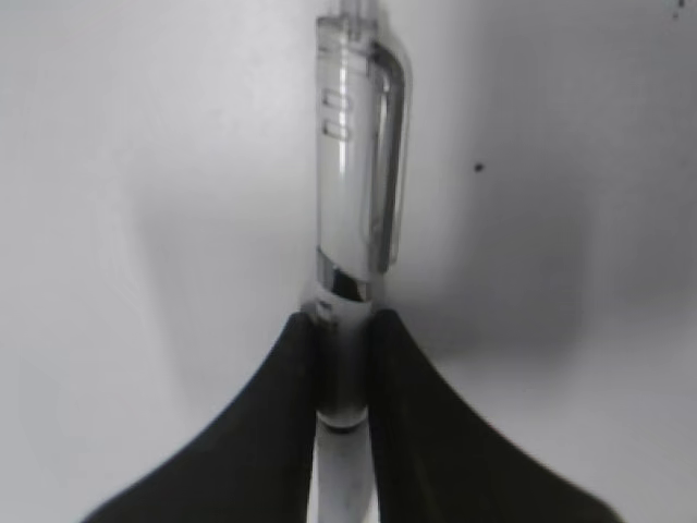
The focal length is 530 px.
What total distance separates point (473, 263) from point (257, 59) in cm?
5.8

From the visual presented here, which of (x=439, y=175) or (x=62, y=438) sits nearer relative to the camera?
(x=439, y=175)

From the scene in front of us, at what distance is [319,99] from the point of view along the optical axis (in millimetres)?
96

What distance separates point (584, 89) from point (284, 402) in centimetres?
7.4

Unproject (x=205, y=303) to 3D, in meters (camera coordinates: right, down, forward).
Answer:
(-0.033, 0.014, 0.121)

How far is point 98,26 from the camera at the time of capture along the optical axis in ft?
0.315

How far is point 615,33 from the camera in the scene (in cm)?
9.0

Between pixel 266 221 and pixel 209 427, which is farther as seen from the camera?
pixel 266 221

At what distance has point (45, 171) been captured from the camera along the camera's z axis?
11.0 centimetres

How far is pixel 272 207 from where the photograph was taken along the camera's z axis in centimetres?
10.9

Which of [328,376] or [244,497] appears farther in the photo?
[328,376]

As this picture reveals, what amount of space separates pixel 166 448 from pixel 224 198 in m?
0.075

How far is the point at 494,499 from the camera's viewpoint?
58 millimetres

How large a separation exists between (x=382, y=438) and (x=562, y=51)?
0.245ft

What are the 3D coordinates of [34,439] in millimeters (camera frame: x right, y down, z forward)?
(-85, 53, 144)

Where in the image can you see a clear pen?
(359, 163)

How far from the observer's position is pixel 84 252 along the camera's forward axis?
4.62 inches

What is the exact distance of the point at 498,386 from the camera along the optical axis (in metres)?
0.125
